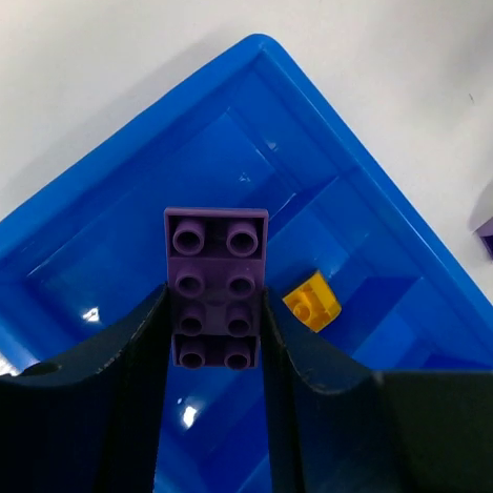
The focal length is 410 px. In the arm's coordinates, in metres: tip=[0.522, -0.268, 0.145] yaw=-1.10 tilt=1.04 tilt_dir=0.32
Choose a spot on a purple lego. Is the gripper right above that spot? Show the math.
Purple lego: at (217, 246)
Spot straight below the gripper: (216, 292)
Gap right in the picture ≈ -0.003 m
Gap up in the picture ≈ 0.015 m
Picture right, in the arm's axes = (cos(yaw), sin(yaw)) = (cos(-1.10), sin(-1.10)) = (0.454, -0.891)
Picture up, in the arm's axes = (-sin(yaw), cos(yaw)) = (0.891, 0.454)
Move = gap right × picture right + gap up × picture up = -0.003 × (0.454, -0.891) + 0.015 × (0.891, 0.454) = (0.012, 0.009) m
Goal = tip + move = (0.522, -0.268) + (0.012, 0.009) = (0.534, -0.259) m
Length of the move = √(0.012² + 0.009²) = 0.015 m
Lined up (within 0.02 m)? 0.015 < 0.02, so yes
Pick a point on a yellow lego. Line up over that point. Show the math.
Yellow lego: at (312, 303)
Spot straight below the gripper: (216, 292)
Gap right in the picture ≈ 0.087 m
Gap up in the picture ≈ -0.003 m
Picture right, in the arm's axes = (cos(yaw), sin(yaw)) = (cos(-1.10), sin(-1.10)) = (0.454, -0.891)
Picture up, in the arm's axes = (-sin(yaw), cos(yaw)) = (0.891, 0.454)
Move = gap right × picture right + gap up × picture up = 0.087 × (0.454, -0.891) + (-0.003) × (0.891, 0.454) = (0.037, -0.079) m
Goal = tip + move = (0.522, -0.268) + (0.037, -0.079) = (0.559, -0.347) m
Length of the move = √(0.037² + (-0.079)²) = 0.087 m
Lined up to begin with (within 0.02 m)? 0.087 ≥ 0.02, so no
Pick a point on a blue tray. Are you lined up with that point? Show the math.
Blue tray: at (245, 135)
Spot straight below the gripper: (216, 292)
Gap right in the picture ≈ 0.044 m
Gap up in the picture ≈ 0.115 m
Picture right, in the arm's axes = (cos(yaw), sin(yaw)) = (cos(-1.10), sin(-1.10)) = (0.454, -0.891)
Picture up, in the arm's axes = (-sin(yaw), cos(yaw)) = (0.891, 0.454)
Move = gap right × picture right + gap up × picture up = 0.044 × (0.454, -0.891) + 0.115 × (0.891, 0.454) = (0.122, 0.013) m
Goal = tip + move = (0.522, -0.268) + (0.122, 0.013) = (0.644, -0.255) m
Length of the move = √(0.122² + 0.013²) = 0.123 m
Lined up (within 0.02 m)? 0.123 ≥ 0.02, so no
